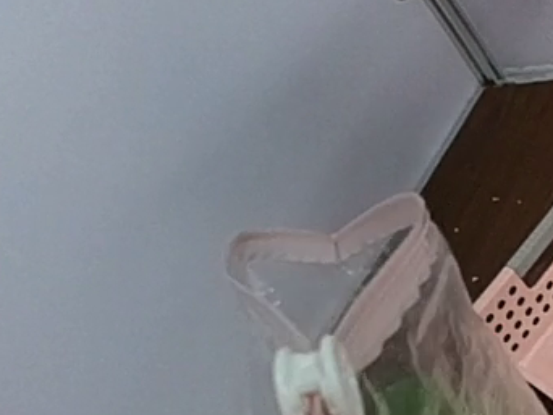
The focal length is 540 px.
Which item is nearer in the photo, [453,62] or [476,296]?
[476,296]

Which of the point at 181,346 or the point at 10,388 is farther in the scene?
the point at 181,346

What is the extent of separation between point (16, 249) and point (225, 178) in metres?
0.242

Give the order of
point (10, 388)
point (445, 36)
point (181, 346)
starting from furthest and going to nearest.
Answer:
point (445, 36) > point (181, 346) > point (10, 388)

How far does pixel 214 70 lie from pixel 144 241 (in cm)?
20.4

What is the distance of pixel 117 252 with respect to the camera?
0.555m

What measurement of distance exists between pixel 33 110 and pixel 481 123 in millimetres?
568

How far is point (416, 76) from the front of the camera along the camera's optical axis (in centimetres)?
74.5

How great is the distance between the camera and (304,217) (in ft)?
2.177

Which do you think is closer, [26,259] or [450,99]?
[26,259]

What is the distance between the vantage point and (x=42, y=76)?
0.511 meters

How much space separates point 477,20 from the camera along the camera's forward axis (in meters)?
0.732

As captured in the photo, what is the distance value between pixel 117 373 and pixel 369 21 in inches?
21.38

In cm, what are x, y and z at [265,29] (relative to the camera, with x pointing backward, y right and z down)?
(-62.9, -1.5, -21.2)

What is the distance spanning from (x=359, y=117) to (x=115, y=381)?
44.1 cm

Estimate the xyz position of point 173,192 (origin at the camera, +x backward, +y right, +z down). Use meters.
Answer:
(-0.584, -0.111, -0.016)

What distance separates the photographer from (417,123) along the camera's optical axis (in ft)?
2.454

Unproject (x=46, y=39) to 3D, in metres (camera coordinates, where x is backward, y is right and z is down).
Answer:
(-0.510, -0.239, -0.171)

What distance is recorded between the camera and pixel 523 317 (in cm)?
41.4

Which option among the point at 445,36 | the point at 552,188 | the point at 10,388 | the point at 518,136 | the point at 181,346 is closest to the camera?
the point at 10,388

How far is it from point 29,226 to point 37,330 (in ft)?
0.344

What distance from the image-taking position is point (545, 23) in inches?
25.47

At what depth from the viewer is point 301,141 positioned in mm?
658
